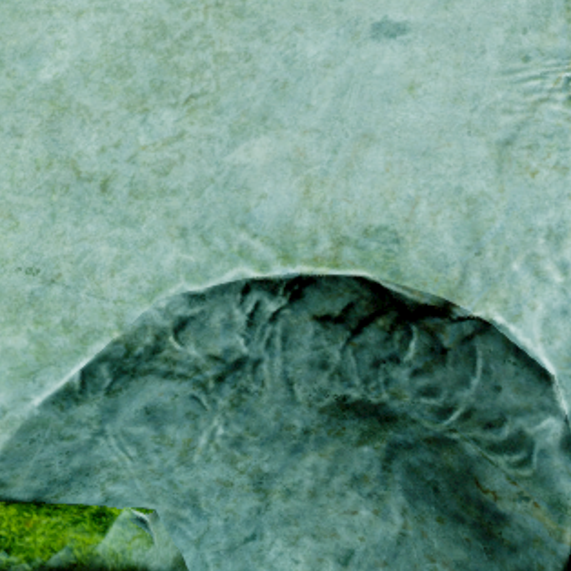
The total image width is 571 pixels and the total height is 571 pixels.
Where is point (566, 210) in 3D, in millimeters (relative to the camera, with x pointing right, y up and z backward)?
(534, 138, -1099)

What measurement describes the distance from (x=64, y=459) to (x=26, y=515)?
0.13 metres

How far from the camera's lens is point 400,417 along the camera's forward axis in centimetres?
126

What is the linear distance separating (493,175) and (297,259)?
1.36ft

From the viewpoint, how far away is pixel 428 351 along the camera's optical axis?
3.84ft

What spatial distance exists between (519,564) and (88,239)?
1.15m

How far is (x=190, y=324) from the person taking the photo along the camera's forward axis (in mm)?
1228

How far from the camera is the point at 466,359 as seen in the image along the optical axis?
1.13 meters

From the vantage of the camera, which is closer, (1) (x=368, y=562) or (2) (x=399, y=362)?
(2) (x=399, y=362)

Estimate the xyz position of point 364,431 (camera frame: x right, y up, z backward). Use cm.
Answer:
(19, -35, -133)

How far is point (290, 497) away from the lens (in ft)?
4.79

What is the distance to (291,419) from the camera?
4.47 ft

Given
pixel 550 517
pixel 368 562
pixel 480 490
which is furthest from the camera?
pixel 368 562

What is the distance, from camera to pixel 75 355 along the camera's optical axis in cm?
119

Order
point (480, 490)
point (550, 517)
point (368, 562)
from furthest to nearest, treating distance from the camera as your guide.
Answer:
1. point (368, 562)
2. point (480, 490)
3. point (550, 517)

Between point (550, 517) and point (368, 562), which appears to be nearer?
point (550, 517)

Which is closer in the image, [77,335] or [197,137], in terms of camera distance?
[77,335]

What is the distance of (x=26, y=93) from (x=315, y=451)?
1.07m

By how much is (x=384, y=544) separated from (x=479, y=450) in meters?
0.43

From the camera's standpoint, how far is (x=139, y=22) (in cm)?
139

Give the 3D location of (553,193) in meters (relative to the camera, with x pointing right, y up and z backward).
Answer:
(0.51, 0.17, -1.11)

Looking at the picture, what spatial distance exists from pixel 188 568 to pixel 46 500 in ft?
1.41

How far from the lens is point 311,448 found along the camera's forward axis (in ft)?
4.57
